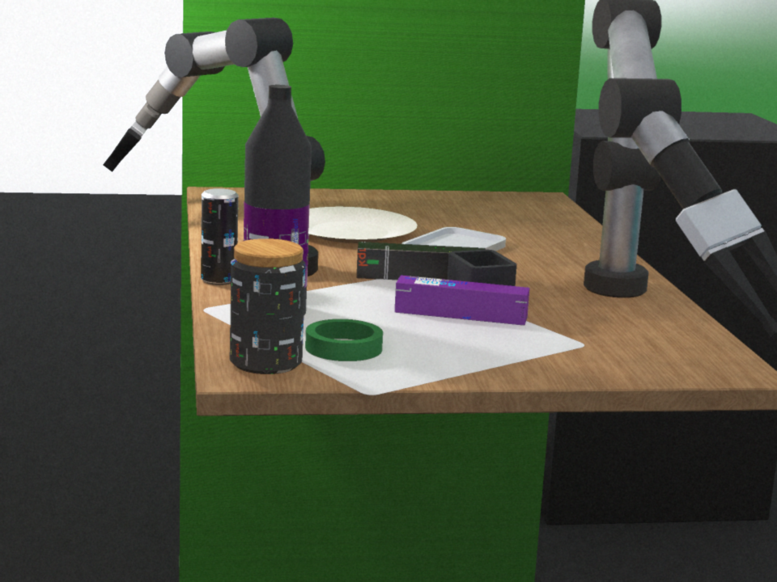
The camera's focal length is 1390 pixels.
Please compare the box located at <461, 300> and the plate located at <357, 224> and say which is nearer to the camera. The box
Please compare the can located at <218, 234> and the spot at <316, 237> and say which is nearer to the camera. The can located at <218, 234>
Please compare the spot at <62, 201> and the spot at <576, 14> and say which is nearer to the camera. The spot at <576, 14>
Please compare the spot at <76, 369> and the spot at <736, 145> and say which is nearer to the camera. The spot at <736, 145>
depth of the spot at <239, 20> 2.03 m
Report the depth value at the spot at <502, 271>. 1.96 m
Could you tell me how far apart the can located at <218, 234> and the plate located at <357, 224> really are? 0.45 m
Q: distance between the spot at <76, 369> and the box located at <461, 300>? 2.45 m
